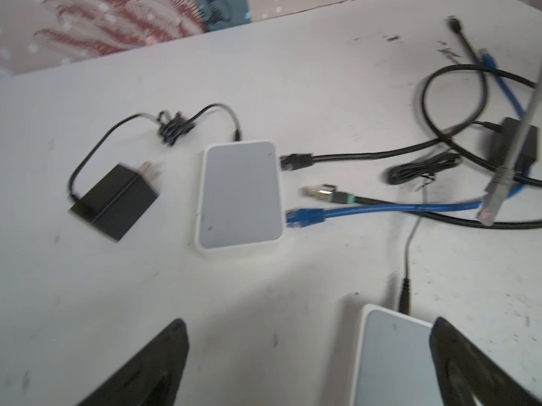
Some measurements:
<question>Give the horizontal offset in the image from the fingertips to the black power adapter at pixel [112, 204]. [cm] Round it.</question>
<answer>15 to the left</answer>
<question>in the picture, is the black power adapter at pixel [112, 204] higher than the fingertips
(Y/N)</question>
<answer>Y.</answer>
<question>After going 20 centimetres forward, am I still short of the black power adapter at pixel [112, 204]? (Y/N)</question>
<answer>N.</answer>
